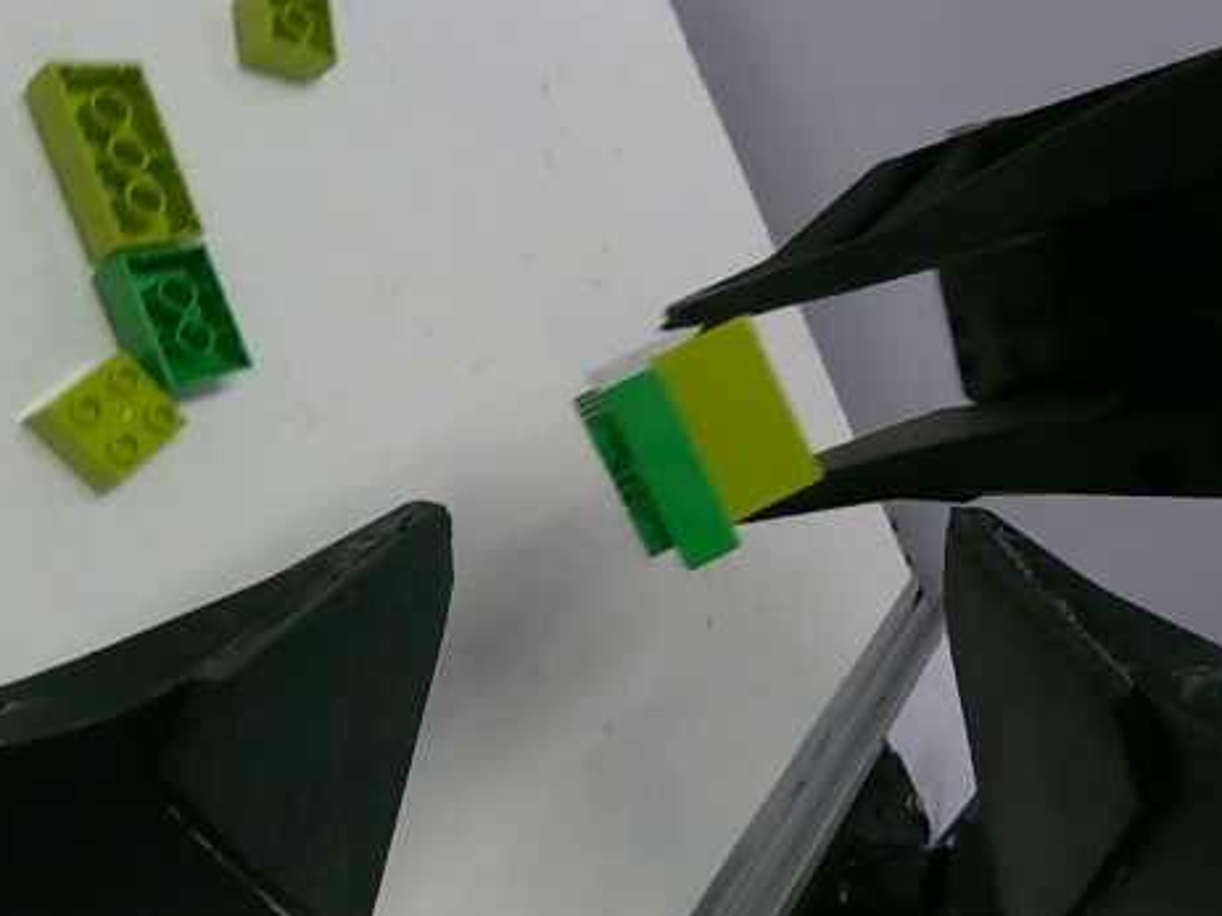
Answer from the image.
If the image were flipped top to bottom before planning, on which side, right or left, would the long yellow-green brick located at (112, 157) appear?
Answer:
left
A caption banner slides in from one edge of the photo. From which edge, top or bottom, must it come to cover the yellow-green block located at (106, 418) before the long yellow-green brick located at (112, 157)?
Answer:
bottom
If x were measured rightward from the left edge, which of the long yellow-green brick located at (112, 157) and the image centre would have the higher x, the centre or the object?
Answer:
the centre
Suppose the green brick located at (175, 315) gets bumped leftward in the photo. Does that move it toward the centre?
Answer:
no
